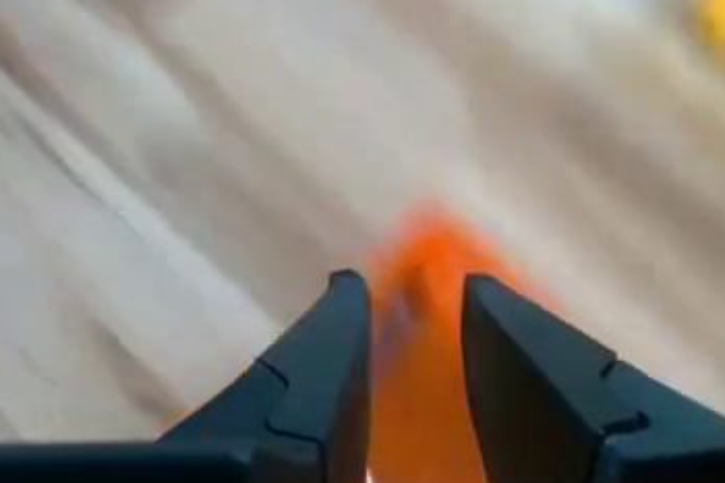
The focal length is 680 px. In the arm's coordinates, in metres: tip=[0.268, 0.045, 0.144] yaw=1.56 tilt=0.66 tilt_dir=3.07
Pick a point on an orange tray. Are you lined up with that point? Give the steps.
Orange tray: pixel (417, 355)
Spot straight below the gripper: (371, 355)
Gap right in the image ≈ 0.017 m
Gap up in the image ≈ 0.000 m
Image right, in the arm's axes = (cos(yaw), sin(yaw)) = (cos(1.56), sin(1.56)) = (0.011, 1.000)
Image up, in the arm's axes = (-sin(yaw), cos(yaw)) = (-1.000, 0.011)
Move = gap right × image right + gap up × image up = 0.017 × (0.011, 1.000) + 0.000 × (-1.000, 0.011) = (0.000, 0.017) m
New position = tip + move = (0.268, 0.045) + (0.000, 0.017) = (0.268, 0.062) m
Length of the move = √(0.000² + 0.017²) = 0.017 m
Lined up (within 0.02 m)? 0.017 < 0.02, so yes
